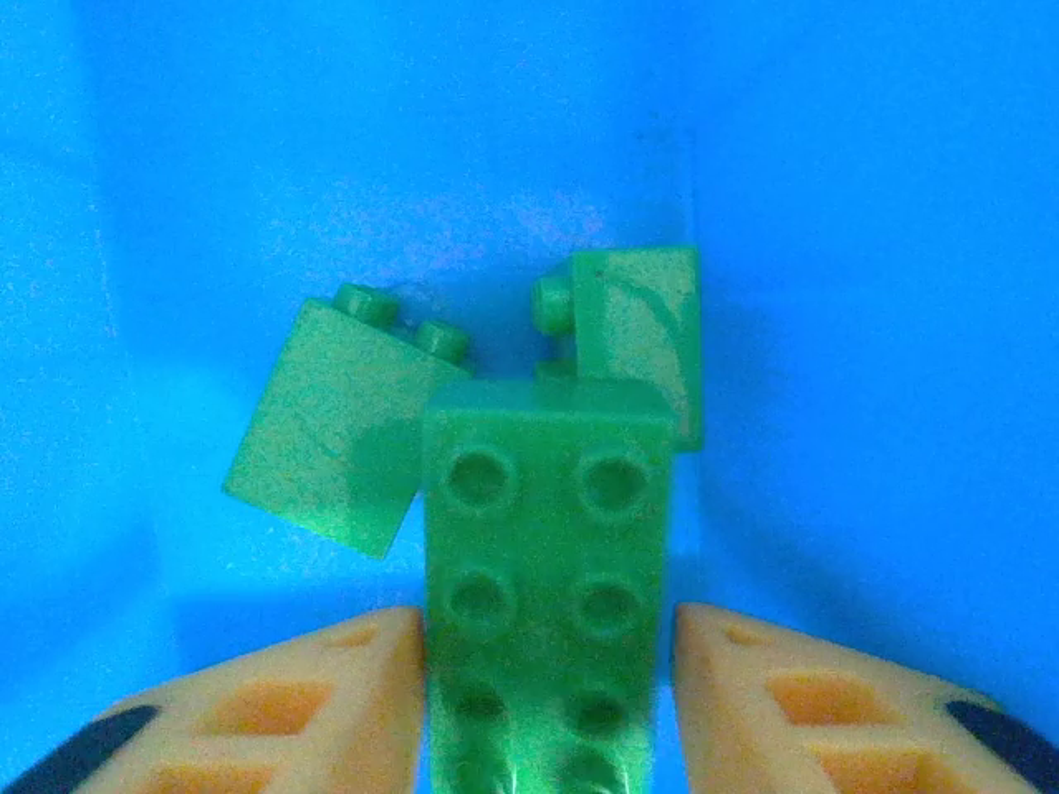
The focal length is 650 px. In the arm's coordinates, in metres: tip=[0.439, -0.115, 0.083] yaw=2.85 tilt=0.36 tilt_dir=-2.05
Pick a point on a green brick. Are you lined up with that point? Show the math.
Green brick: pixel (546, 497)
Going straight down, the gripper lands at: (546, 642)
Offset right in the picture ≈ 0.000 m
Offset up in the picture ≈ 0.024 m
Picture right, in the arm's axes = (cos(yaw), sin(yaw)) = (cos(2.85), sin(2.85)) = (-0.958, 0.287)
Picture up, in the arm's axes = (-sin(yaw), cos(yaw)) = (-0.287, -0.958)
Move = offset right × picture right + offset up × picture up = 0.000 × (-0.958, 0.287) + 0.024 × (-0.287, -0.958) = (-0.007, -0.023) m
New position = tip + move = (0.439, -0.115) + (-0.007, -0.023) = (0.432, -0.138) m
Length of the move = √((-0.007)² + (-0.023)²) = 0.024 m
Lined up (within 0.02 m)? 0.024 ≥ 0.02, so no
